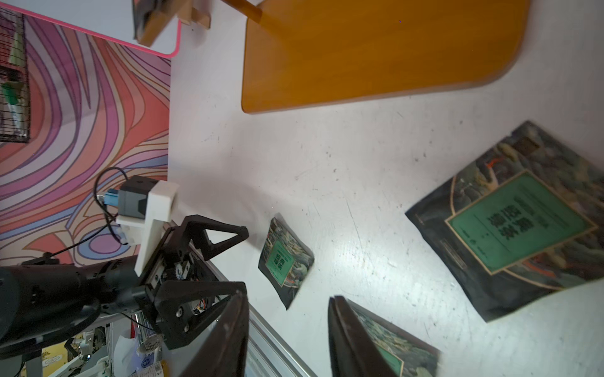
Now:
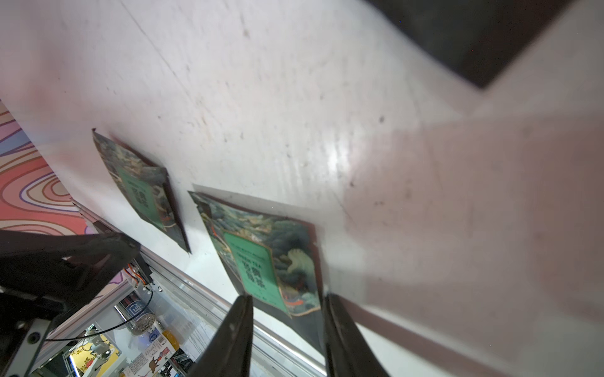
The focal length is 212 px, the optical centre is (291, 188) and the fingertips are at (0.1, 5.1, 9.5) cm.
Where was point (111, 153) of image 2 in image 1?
[281, 234]
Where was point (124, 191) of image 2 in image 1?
[267, 251]
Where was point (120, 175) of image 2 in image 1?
[274, 244]
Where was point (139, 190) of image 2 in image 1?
[282, 258]
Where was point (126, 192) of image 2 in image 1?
[268, 253]
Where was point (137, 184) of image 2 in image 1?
[283, 254]
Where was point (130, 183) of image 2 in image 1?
[279, 251]
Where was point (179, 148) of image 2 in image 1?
[335, 258]
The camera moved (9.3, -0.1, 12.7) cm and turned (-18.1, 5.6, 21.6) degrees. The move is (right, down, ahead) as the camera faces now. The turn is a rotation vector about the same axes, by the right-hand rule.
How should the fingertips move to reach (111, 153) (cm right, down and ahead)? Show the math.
Match in image 1: (281, 234)
Lens distortion: small
Without the rotation = (281, 234) rotated by (18.1, -5.6, -21.6) degrees = (266, 172)
Shift in x = 266 − 111 = 155 px
Pixels from centre = 266 − 291 = -25 px
Depth = (focal length × move right − pixels from centre × move ahead) / shift = (212 × 9.3 − (-25) × 12.7) / 155 = (1971.6 − (-317.5)) / 155 = 2289.1 / 155 = 14.8 cm
Right of the camera = (x − centre x) × depth / focal length = (111 − 291) × 14.8 / 212 = -12.6 cm
Down from the camera = (y − centre y) × depth / focal length = (153 − 188) × 14.8 / 212 = -2.4 cm
From the fingertips = (right, down, depth) − fingertips = (-12.6, -2.4, 14.8) − (0.1, 5.1, 9.5) = (-12.7, -7.5, 5.3) cm
Between the fingers? no
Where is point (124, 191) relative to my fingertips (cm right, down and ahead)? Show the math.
Match in image 1: (267, 251)
Lens distortion: small
Without the rotation = (267, 251) rotated by (18.1, -5.6, -21.6) degrees = (260, 192)
Shift in x = 260 − 124 = 136 px
Pixels from centre = 260 − 291 = -31 px
Depth = (focal length × move right − pixels from centre × move ahead) / shift = (212 × 9.3 − (-31) × 12.7) / 136 = (1971.6 − (-393.7)) / 136 = 2365.3 / 136 = 17.4 cm
Right of the camera = (x − centre x) × depth / focal length = (124 − 291) × 17.4 / 212 = -13.7 cm
Down from the camera = (y − centre y) × depth / focal length = (191 − 188) × 17.4 / 212 = 0.2 cm
From the fingertips = (right, down, depth) − fingertips = (-13.7, 0.2, 17.4) − (0.1, 5.1, 9.5) = (-13.8, -4.9, 7.9) cm
Between the fingers? no
